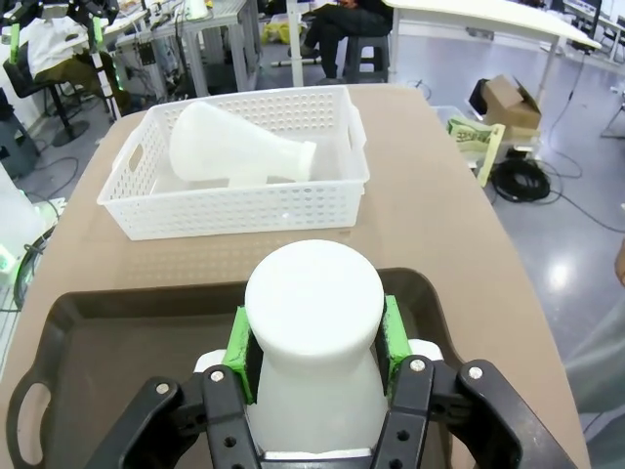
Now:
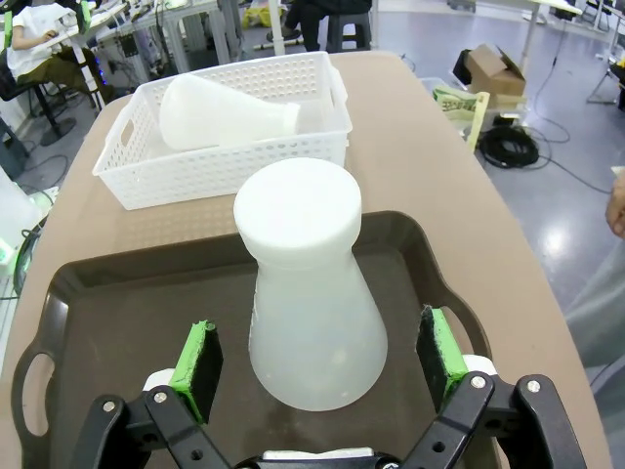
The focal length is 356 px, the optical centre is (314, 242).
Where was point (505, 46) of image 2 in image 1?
[522, 77]
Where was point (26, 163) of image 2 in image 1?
[37, 162]
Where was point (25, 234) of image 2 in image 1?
[27, 248]
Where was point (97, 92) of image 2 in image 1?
[111, 98]
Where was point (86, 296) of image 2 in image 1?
[85, 327]
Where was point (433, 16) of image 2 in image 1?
[450, 41]
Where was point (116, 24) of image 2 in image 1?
[135, 31]
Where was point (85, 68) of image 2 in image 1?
[101, 73]
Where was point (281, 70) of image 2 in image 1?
[299, 103]
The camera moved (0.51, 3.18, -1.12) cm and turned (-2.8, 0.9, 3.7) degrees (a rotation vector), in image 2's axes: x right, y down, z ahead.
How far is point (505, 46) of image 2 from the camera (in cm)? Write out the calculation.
Same point in image 1: (522, 77)
Lens distortion: too large to triangulate
Depth by eye ≈ 268.7 cm
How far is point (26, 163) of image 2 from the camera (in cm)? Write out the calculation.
Same point in image 1: (37, 162)
Lens distortion: too large to triangulate
Depth by eye ≈ 203.7 cm
